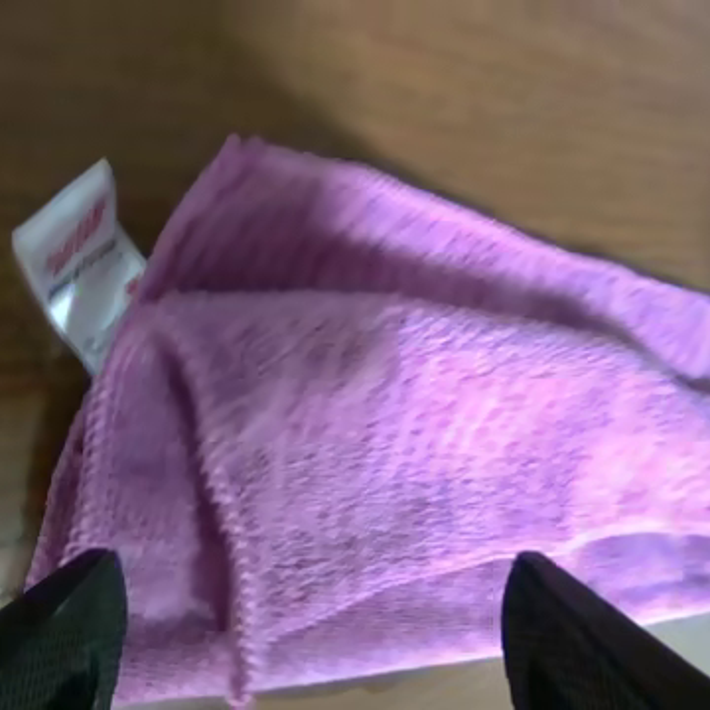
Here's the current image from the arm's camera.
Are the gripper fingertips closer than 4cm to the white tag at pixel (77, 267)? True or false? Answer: false
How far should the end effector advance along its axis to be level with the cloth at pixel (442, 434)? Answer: That'd be 0.067m.
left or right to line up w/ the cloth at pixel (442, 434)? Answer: Right, no doubt.
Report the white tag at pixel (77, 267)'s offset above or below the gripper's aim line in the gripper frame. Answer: Move the gripper 0.034m up.
